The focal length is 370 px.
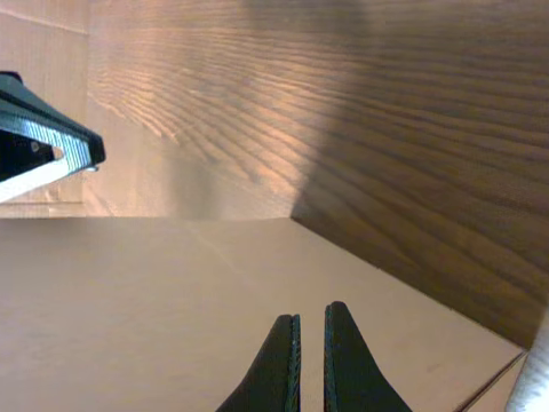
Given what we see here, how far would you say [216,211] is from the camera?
1.350ft

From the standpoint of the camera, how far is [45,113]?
206mm

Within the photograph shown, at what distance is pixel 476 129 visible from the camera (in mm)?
189

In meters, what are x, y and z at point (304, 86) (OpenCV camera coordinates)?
(0.024, -0.094, 0.291)

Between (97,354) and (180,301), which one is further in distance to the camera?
(180,301)

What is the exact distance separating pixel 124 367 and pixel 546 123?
0.658 feet

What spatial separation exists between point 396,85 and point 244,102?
0.562 ft

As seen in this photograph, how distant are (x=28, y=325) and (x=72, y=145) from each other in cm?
10.1

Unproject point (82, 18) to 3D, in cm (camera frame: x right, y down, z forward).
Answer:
(-40.7, -39.9, 81.6)

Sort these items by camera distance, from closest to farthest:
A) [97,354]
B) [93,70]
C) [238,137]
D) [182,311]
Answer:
[97,354]
[182,311]
[238,137]
[93,70]

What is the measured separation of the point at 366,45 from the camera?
243 mm

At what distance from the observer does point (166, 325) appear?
142mm

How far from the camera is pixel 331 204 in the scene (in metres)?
0.28

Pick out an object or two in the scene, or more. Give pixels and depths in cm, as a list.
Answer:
- lid (111,309): 14.6 cm

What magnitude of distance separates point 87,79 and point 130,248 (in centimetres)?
76.7

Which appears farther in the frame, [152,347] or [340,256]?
[340,256]

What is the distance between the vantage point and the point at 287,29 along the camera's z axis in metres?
0.30

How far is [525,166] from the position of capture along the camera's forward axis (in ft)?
0.56
